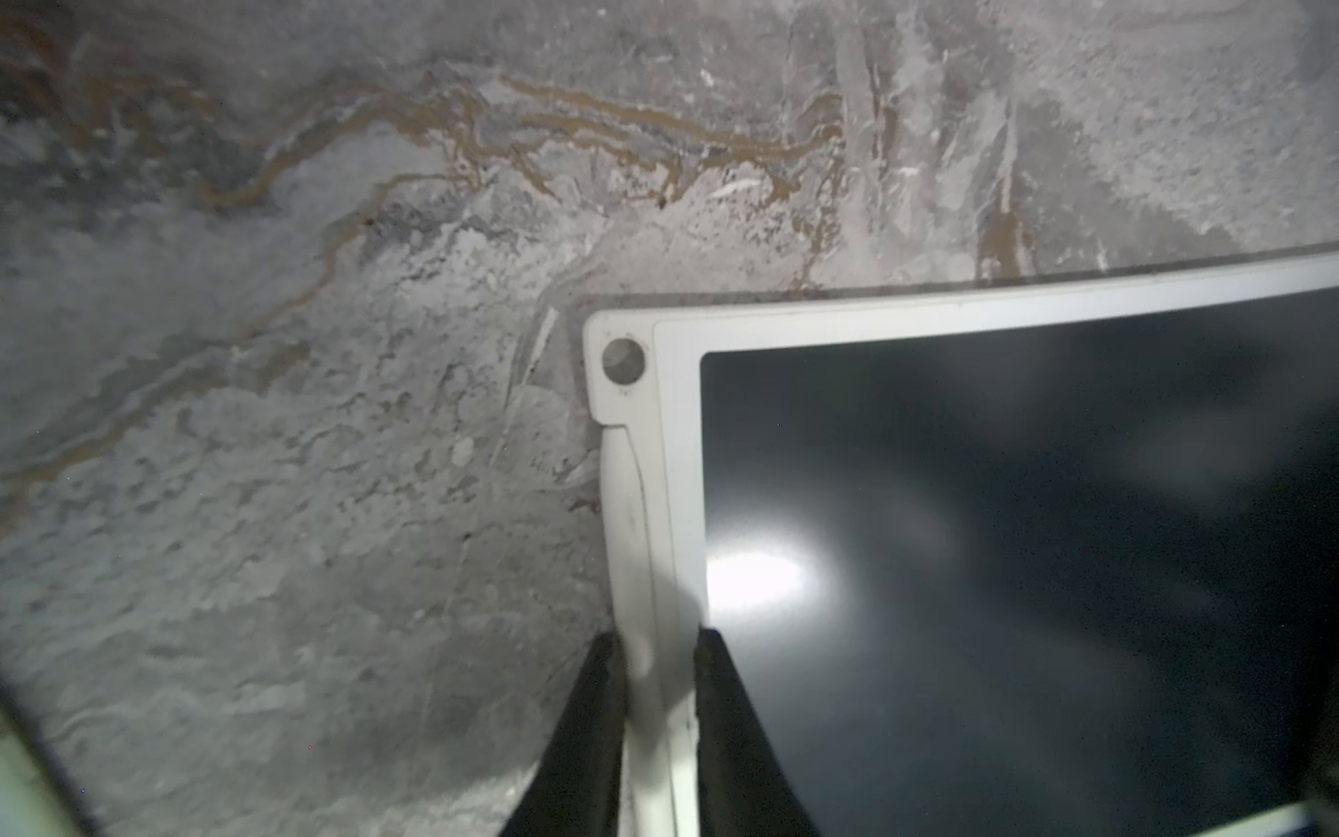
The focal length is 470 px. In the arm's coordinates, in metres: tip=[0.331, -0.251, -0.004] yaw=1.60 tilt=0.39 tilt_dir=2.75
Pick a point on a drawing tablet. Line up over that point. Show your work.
Drawing tablet: pixel (1014, 506)
Spot straight below the gripper: (663, 667)
Gap right in the picture ~ 0.075 m
Gap up in the picture ~ 0.028 m
Picture right, in the arm's axes = (cos(yaw), sin(yaw)) = (cos(1.60), sin(1.60)) = (-0.029, 1.000)
Picture up, in the arm's axes = (-sin(yaw), cos(yaw)) = (-1.000, -0.029)
Move = gap right * picture right + gap up * picture up = 0.075 * (-0.029, 1.000) + 0.028 * (-1.000, -0.029) = (-0.030, 0.074) m
Target = tip + move = (0.331, -0.251) + (-0.030, 0.074) = (0.301, -0.177) m
Length of the move = sqrt((-0.030)**2 + 0.074**2) = 0.080 m
Lined up before the move (within 0.02 m)? 0.080 >= 0.02, so no
